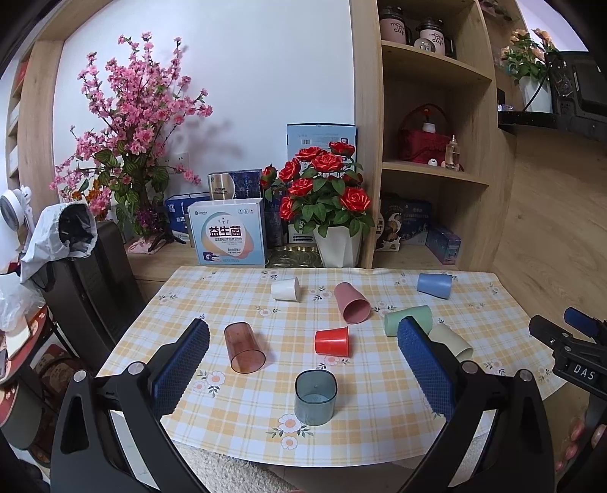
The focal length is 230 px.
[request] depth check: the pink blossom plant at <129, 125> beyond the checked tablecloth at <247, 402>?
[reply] Yes
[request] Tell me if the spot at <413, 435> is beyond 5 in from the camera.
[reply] Yes
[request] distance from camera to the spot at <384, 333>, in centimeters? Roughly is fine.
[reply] Depth: 51 cm.
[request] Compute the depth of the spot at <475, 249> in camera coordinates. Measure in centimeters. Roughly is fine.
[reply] Roughly 68 cm.
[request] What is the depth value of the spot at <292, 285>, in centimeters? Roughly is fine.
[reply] The depth is 59 cm.
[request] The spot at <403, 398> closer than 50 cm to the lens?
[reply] Yes
